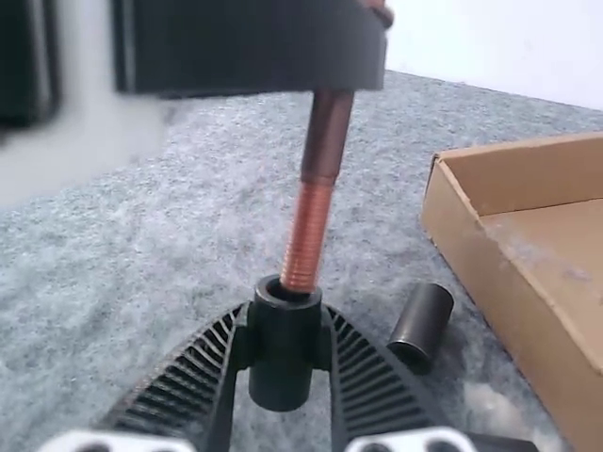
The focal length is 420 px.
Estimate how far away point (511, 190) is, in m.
0.23
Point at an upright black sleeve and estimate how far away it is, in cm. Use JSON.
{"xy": [281, 349], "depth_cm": 11.1}
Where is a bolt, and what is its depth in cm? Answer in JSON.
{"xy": [313, 213], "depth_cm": 10.5}
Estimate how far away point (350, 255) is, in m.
0.22
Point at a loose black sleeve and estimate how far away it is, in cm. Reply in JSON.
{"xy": [422, 326], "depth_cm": 16.3}
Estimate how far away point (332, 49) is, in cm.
7.2
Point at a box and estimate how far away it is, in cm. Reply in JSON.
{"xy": [491, 245], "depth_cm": 16.5}
